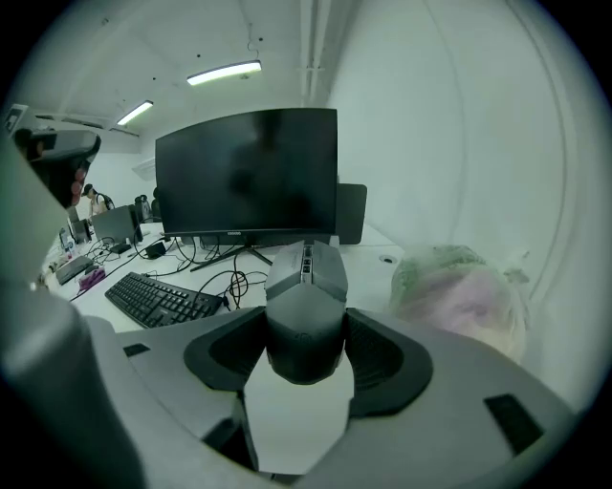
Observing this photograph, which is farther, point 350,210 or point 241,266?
point 350,210

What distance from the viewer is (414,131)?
1.451 feet

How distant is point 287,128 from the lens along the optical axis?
0.325 metres

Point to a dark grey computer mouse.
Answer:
[307,307]

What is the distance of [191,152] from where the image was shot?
32.9 cm

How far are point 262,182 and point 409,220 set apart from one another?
24.28 inches

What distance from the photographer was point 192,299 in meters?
0.274

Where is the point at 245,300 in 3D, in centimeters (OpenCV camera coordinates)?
(-14.7, 14.1, 31.9)

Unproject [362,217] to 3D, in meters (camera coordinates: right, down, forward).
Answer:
(0.218, -0.094, 0.531)

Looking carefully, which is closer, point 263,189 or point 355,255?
point 263,189

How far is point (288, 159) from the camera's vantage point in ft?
1.168

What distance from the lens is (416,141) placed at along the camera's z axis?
1.475 feet

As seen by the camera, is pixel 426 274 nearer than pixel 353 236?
Yes

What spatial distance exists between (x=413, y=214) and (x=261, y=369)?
718 millimetres

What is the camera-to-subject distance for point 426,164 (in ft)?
1.400

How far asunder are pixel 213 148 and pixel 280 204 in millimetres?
263

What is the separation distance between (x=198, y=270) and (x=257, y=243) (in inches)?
9.68

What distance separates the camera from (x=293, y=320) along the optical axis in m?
0.072
